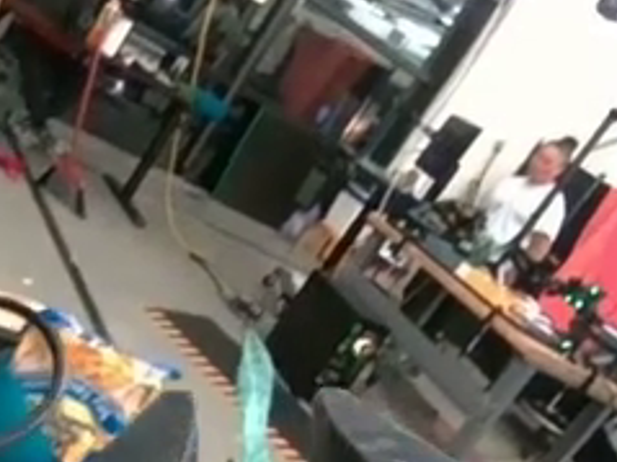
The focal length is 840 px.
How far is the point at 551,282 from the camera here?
3.85 metres

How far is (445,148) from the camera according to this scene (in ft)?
15.48

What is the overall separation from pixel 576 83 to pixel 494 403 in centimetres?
269.9

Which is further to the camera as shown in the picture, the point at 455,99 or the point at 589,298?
the point at 455,99

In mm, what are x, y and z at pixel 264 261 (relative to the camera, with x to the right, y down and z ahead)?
(-283, 193, 5184)

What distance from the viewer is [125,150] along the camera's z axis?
15.640 feet

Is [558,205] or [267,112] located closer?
[558,205]

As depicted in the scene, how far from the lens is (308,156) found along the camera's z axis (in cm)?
545.0

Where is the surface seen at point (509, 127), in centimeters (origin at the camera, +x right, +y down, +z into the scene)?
(113.4, -58.4, 509.9)

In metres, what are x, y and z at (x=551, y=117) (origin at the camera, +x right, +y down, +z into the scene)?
(1.359, -0.638, 5.089)

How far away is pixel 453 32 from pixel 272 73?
4.044 feet

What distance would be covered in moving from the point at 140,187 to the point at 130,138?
0.36 metres

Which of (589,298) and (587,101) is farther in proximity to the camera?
(587,101)

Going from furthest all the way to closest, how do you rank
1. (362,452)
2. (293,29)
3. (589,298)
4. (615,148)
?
(293,29) > (615,148) > (589,298) > (362,452)

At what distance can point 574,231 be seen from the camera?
12.993 ft

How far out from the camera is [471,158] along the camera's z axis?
4.70 metres

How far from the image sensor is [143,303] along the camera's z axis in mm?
3612

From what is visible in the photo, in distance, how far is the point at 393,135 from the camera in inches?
219.20

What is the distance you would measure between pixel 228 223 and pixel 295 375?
69.08 inches

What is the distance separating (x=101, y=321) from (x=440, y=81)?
3199 mm

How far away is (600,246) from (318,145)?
2079 mm

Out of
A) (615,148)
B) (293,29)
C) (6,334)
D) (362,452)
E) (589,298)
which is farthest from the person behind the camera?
(293,29)

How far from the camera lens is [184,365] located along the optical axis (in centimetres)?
323.5
